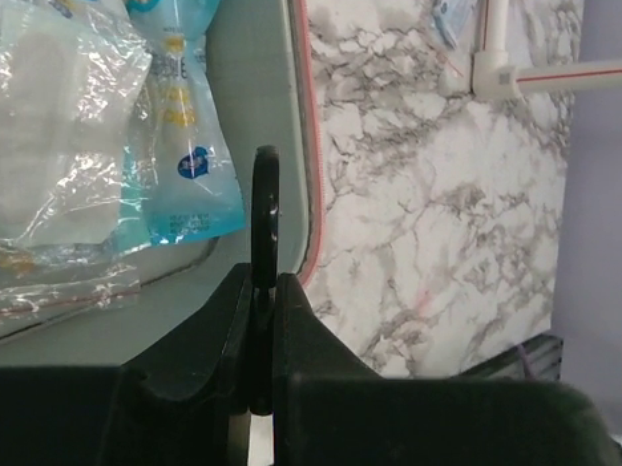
**Which is farther away in this picture, the point at (89, 75) or the point at (196, 59)? Reply in plain English.**
Comparing the point at (196, 59) and the point at (89, 75), the more distant object is the point at (196, 59).

**Based on this photo, what's the distance between the point at (444, 19) and the point at (89, 75)? Use inches. Reply in plain English.**
distance from the point at (444, 19) to the point at (89, 75) is roughly 14.9 inches

**Out of the point at (444, 19) and the point at (84, 125), which one is the farther away? Reply in plain English.**
Of the point at (444, 19) and the point at (84, 125), the more distant from the viewpoint is the point at (444, 19).

**From the point at (473, 392), how far is the point at (403, 140)? Use inches. Reply in plain English.**
The segment joining the point at (473, 392) and the point at (403, 140) has a length of 17.8 inches.

**Work out which of the point at (28, 198) and the point at (473, 392) is closer to the camera. Reply in plain English.**
Of the point at (28, 198) and the point at (473, 392), the one in front from the camera's view is the point at (473, 392).

**Say how far the point at (196, 59) is from the point at (84, 125). Use inches. Reply in plain English.**
In the real scene, the point at (196, 59) and the point at (84, 125) are separated by 2.8 inches, point to point.

**the depth at the point at (403, 140)? Use inches. Reply in plain English.**
The depth of the point at (403, 140) is 18.5 inches.

